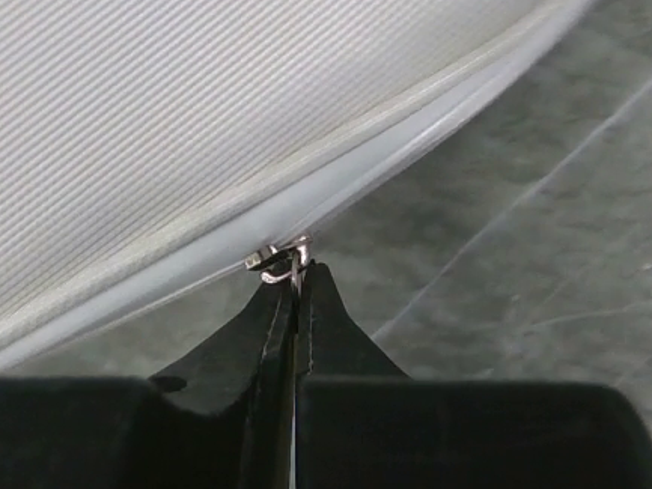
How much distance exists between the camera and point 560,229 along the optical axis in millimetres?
206

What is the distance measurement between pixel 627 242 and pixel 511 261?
4.2 centimetres

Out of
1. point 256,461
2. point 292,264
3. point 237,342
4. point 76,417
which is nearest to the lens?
point 76,417

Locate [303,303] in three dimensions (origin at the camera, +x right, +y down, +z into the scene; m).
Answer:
(-0.004, 0.011, 0.115)

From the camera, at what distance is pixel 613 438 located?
33 mm

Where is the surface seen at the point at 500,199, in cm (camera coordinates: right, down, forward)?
(6.0, -1.6, 20.4)

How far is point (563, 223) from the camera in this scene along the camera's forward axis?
0.21m

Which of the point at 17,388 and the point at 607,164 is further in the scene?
the point at 607,164

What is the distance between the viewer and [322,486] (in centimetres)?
3.2

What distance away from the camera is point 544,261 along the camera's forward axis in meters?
0.21

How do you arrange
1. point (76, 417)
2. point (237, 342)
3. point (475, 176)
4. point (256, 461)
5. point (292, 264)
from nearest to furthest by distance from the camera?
point (76, 417), point (256, 461), point (237, 342), point (292, 264), point (475, 176)

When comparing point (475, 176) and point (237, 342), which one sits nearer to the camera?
point (237, 342)

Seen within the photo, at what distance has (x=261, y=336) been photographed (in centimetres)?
9.7

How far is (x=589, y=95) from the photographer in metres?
0.20

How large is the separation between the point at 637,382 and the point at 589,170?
80 mm

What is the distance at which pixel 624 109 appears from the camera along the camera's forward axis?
0.20 m

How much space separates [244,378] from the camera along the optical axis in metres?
0.08

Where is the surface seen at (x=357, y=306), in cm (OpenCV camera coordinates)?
(1.1, 2.1, 21.0)

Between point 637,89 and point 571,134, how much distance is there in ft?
0.09

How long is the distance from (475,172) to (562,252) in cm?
4.2

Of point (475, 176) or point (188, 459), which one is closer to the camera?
point (188, 459)

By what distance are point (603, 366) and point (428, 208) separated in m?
0.09

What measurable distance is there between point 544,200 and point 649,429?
9.5 centimetres
